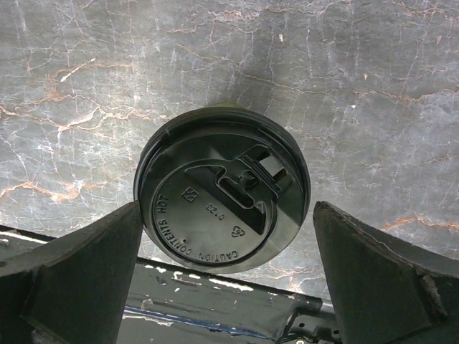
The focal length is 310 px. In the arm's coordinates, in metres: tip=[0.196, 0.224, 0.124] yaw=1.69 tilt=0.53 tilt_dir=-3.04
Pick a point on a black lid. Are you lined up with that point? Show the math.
Black lid: pixel (222, 186)
Going straight down, the gripper lands at: (227, 207)
Gap right in the picture ~ -0.003 m
Gap up in the picture ~ 0.011 m
Picture right, in the arm's axes = (cos(yaw), sin(yaw)) = (cos(1.69), sin(1.69)) = (-0.119, 0.993)
Picture up, in the arm's axes = (-sin(yaw), cos(yaw)) = (-0.993, -0.119)
Move = gap right * picture right + gap up * picture up = -0.003 * (-0.119, 0.993) + 0.011 * (-0.993, -0.119) = (-0.011, -0.004) m
Goal = tip + move = (0.196, 0.224) + (-0.011, -0.004) = (0.185, 0.220) m
Distance to move = sqrt((-0.011)**2 + (-0.004)**2) = 0.012 m
Lined up (within 0.02 m)? 0.012 < 0.02, so yes
